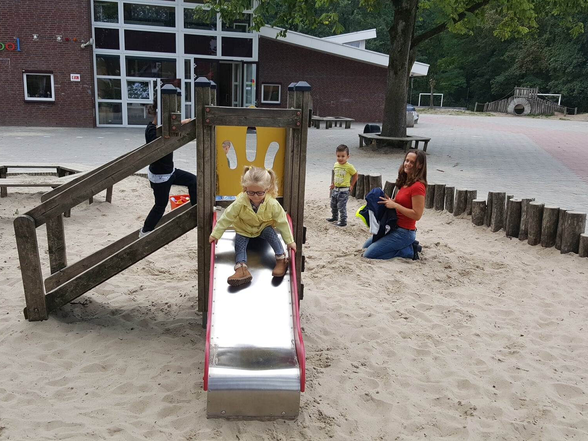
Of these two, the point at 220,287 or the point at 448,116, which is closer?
the point at 220,287

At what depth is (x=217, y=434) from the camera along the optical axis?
3.01m

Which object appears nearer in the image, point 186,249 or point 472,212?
point 186,249

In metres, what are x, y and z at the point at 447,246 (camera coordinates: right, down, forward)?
(1.86, 0.32, 6.64)

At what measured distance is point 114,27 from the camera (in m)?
21.0

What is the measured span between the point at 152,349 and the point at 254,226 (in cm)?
119

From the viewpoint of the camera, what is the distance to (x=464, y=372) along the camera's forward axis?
380cm

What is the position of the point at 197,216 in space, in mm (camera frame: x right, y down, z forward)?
(-744, -29, 4141)

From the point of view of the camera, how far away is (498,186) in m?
10.1

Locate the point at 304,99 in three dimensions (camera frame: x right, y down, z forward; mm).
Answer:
(74, -896, 4009)

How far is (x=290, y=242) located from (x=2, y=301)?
2709 mm

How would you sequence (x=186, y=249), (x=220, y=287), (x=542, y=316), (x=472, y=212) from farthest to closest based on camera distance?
(x=472, y=212) → (x=186, y=249) → (x=542, y=316) → (x=220, y=287)

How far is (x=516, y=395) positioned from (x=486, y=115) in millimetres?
42448

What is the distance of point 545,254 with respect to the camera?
6.26 m

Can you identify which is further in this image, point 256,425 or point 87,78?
point 87,78

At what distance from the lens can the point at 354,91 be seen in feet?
94.7

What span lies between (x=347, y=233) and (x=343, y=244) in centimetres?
54

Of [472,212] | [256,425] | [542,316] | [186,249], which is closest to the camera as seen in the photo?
[256,425]

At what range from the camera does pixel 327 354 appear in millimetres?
4008

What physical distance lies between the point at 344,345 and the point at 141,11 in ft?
67.7

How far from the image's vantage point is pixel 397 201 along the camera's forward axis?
6152 mm

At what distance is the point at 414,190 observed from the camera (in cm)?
590

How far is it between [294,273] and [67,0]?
66.8 ft
